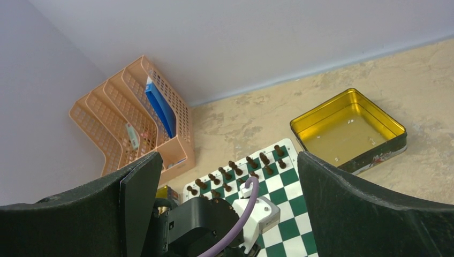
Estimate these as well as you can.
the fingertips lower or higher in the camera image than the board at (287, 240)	higher
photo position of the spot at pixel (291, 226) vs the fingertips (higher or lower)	lower
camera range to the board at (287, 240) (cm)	44.1
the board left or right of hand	right
